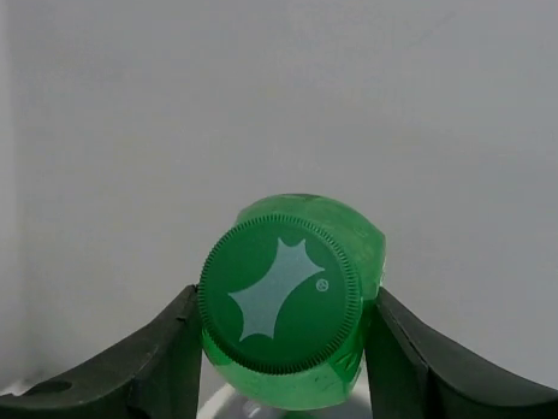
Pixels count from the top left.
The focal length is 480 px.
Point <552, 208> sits 42.8 cm from the camera.
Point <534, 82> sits 41.6 cm from the camera.
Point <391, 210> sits 50.6 cm from the camera.
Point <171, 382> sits 9.8 cm from the camera.
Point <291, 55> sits 52.8 cm from the camera.
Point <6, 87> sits 78.2 cm from the camera.
